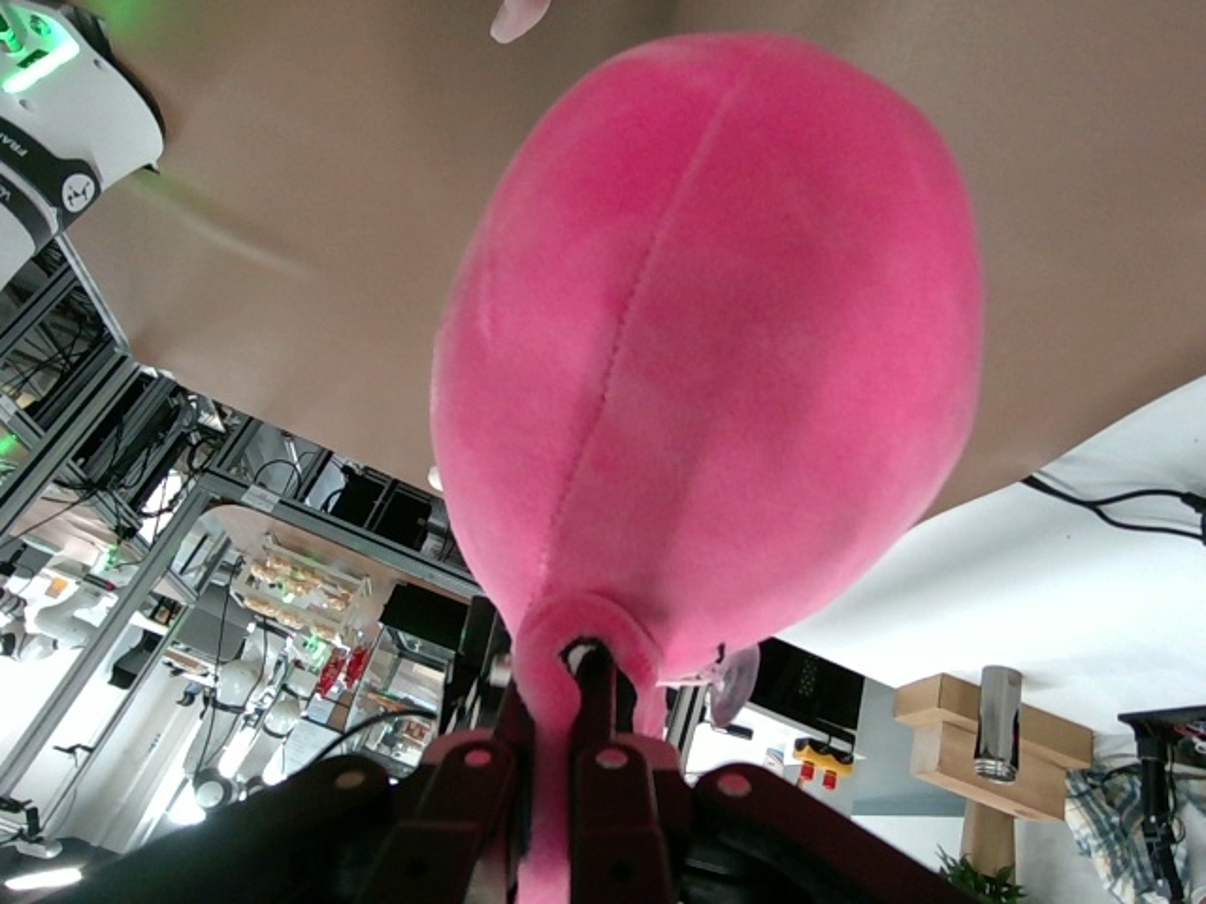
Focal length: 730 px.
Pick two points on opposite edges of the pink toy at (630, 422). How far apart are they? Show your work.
Real span ≈ 12.1 cm
Edges: (462, 267), (826, 603)
Apparent span = sqrt((826 - 462)^2 + (603 - 267)^2) = 495 px
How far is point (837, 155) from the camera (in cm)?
17.3
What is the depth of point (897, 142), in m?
0.18
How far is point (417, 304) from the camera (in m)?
0.86
